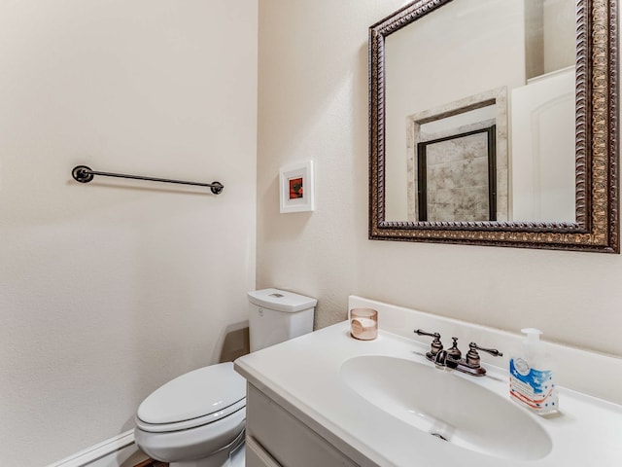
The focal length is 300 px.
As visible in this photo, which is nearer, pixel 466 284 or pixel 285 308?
pixel 466 284

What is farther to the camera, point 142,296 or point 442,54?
point 142,296

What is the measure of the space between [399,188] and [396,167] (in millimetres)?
74

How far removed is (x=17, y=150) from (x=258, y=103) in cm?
109

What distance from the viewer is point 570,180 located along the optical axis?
2.26 feet

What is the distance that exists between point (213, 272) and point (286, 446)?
105cm

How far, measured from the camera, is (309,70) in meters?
1.38

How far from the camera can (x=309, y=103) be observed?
1.38 m

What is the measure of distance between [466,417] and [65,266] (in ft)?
4.76

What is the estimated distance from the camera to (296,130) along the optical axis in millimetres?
1449

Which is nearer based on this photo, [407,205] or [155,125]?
[407,205]

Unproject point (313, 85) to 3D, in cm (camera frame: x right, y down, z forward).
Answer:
(1, -68, 136)

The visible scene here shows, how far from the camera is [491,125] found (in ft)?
2.68

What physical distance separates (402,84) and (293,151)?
619 millimetres

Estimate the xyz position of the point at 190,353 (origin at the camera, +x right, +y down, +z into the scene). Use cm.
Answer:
(-61, 61, 150)

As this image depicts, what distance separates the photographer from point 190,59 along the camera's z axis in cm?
148

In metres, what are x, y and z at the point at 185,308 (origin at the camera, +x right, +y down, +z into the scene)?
(-0.63, 0.37, 1.48)

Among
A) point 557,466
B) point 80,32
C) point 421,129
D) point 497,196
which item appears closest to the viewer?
point 557,466

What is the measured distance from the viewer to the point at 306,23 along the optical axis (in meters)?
1.40

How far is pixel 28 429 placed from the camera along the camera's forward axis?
1.11 meters

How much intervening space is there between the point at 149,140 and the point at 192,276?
675 millimetres

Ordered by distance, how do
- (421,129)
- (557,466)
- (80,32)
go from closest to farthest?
(557,466), (421,129), (80,32)

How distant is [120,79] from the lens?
1290 millimetres
